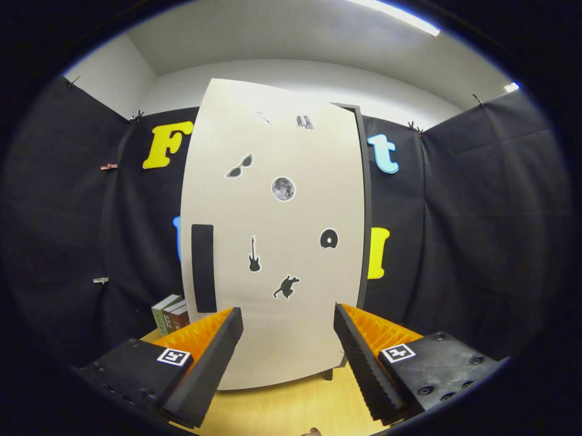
### What's the z-distance of pixel x=307, y=186 from the camera? Report lengths in mm. A rough figure will do. Return JSON.
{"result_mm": 373}

### how far away is pixel x=298, y=164 from pixel x=445, y=234
Report lengths in mm. A rough figure will do. Return JSON.
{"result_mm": 1096}

### What depth would a depth sensor at the camera report for pixel x=445, y=234? Report lengths in mm. A rough figure will do. Return JSON.
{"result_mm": 926}

